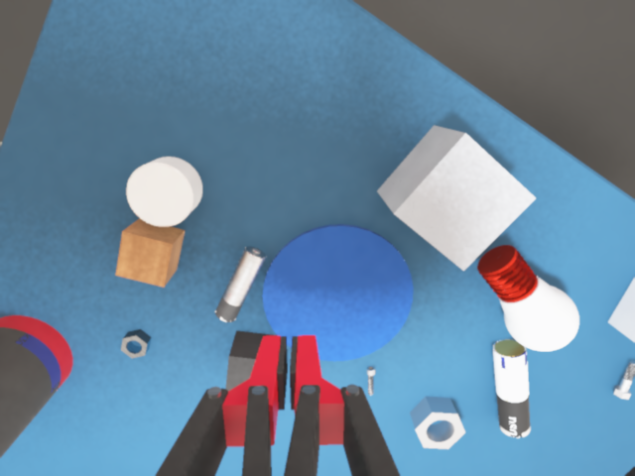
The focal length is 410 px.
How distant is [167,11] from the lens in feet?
0.710

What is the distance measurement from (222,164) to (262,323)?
0.111 m

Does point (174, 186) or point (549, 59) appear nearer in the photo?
point (174, 186)

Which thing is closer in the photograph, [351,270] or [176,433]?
[351,270]

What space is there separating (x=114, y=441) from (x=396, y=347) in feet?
0.735

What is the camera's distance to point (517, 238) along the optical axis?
0.871 ft

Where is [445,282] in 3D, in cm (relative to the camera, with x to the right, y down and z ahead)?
(8.6, 3.0, 27.4)

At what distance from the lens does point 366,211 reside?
256mm

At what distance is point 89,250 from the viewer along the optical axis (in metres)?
0.259

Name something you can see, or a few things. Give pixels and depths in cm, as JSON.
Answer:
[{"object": "bolt", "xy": [370, 374], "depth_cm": 29.0}, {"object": "cylinder", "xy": [164, 191], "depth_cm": 22.4}, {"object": "nut", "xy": [133, 348], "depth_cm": 28.0}, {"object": "coaster", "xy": [338, 291], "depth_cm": 27.0}, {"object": "battery", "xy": [240, 284], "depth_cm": 25.4}, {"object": "cube", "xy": [242, 357], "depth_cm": 25.5}]

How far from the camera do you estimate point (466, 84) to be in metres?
0.233

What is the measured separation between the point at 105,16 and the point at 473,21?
0.932 metres

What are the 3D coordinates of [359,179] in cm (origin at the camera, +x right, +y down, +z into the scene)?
(2.6, -3.5, 24.9)

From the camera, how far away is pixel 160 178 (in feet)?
0.726

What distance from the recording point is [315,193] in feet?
0.825

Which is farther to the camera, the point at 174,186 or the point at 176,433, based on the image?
the point at 176,433

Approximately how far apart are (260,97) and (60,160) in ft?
0.405

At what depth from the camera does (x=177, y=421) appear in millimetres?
306
